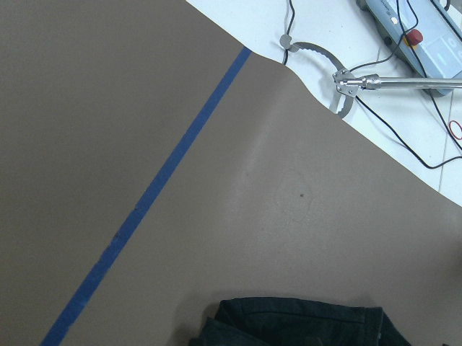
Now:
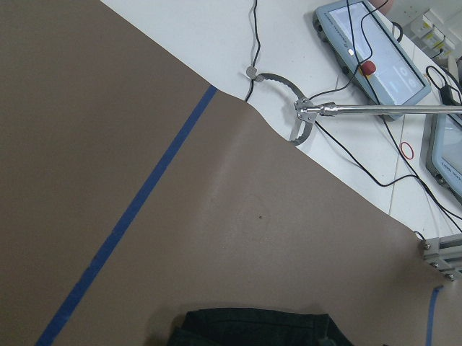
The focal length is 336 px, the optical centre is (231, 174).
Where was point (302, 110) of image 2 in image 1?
[341, 83]
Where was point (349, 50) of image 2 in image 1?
[393, 18]
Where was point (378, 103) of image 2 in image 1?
[425, 76]
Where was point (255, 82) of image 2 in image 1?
[290, 52]
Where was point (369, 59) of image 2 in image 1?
[415, 28]
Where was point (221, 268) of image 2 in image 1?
[259, 252]
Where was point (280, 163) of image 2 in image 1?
[323, 136]
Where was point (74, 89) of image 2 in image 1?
[92, 46]
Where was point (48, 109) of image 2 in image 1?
[63, 67]
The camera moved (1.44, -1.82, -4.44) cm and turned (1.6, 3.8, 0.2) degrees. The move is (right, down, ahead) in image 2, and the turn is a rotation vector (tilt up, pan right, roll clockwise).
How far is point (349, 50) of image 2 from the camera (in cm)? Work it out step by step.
Match in image 1: (393, 18)
Lens distortion: small
With the camera's turn undone = (393, 18) rotated by (-1.6, -3.8, -0.2) degrees = (364, 33)
Parallax in y = 33 − 50 = -17 px
Pixels from centre = 33 − 174 = -141 px
Depth = (focal length × move down − pixels from centre × move ahead) ÷ parallax = (336 × (-1.82) − (-141) × (-4.44)) ÷ (-17) = (-611.52 − 626.04) ÷ (-17) = -1237.56 ÷ (-17) = 72.8 cm
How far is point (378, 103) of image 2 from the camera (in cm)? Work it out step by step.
Match in image 1: (425, 76)
Lens distortion: small
With the camera's turn undone = (425, 76) rotated by (-1.6, -3.8, -0.2) degrees = (395, 89)
Parallax in x = 395 − 378 = 17 px
Pixels from centre = 395 − 231 = 164 px
Depth = (focal length × move right − pixels from centre × move ahead) ÷ parallax = (336 × 1.44 − 164 × (-4.44)) ÷ 17 = (483.84 − (-728.16)) ÷ 17 = 1212 ÷ 17 = 71.3 cm
